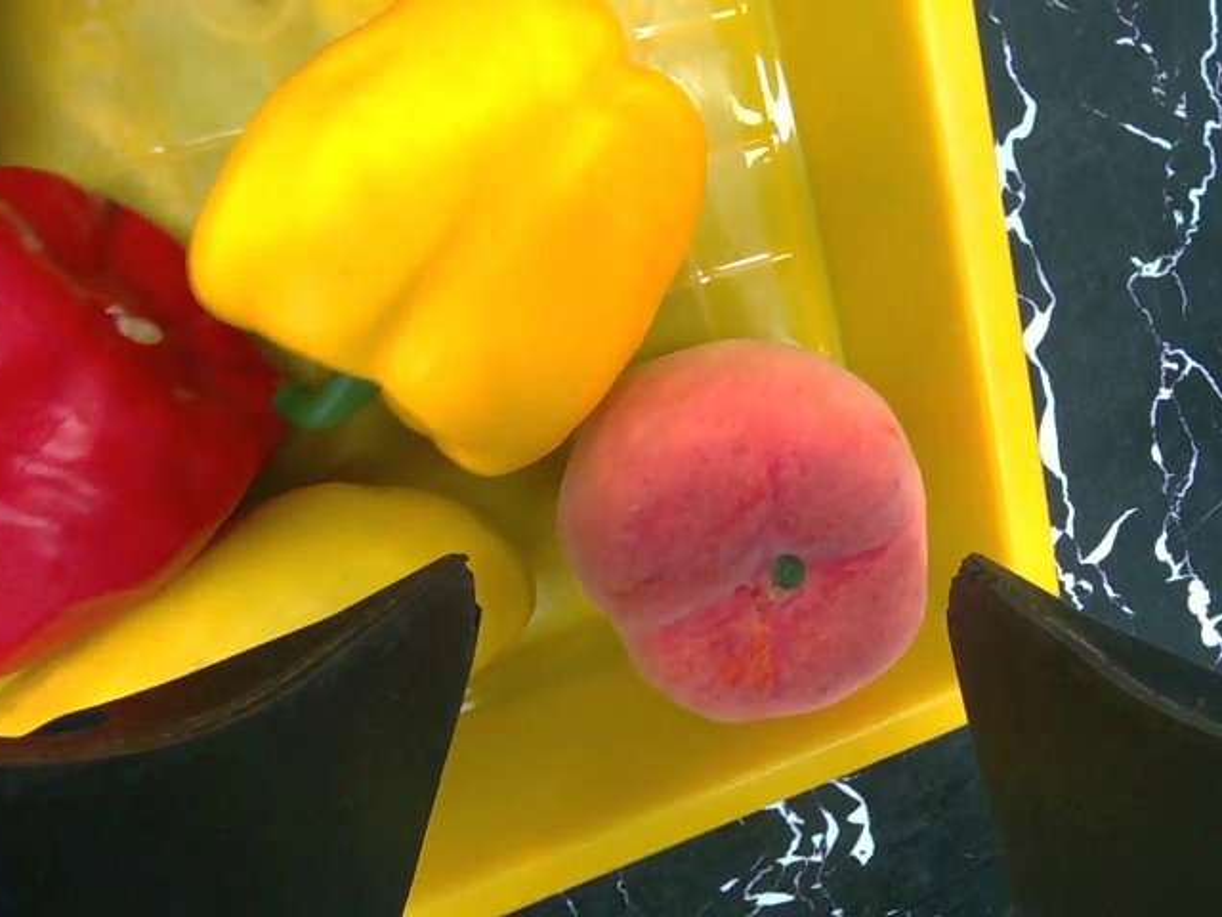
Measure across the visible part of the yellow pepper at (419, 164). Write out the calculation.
Real size ~ 6.5 cm
Opposite edges: (287, 82), (657, 311)
Apparent size = sqrt((657 - 287)**2 + (311 - 82)**2) = 435 px
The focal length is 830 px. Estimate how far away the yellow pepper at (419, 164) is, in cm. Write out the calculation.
Distance = focal length * real size / apparent size = 830 * 6.5 / 435 = 12.4 cm
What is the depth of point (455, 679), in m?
0.136
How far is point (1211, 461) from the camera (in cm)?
26.3
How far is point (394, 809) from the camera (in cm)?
11.2
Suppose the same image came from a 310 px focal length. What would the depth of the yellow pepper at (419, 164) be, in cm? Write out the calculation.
Distance = focal length * real size / apparent size = 310 * 6.5 / 435 = 4.6 cm
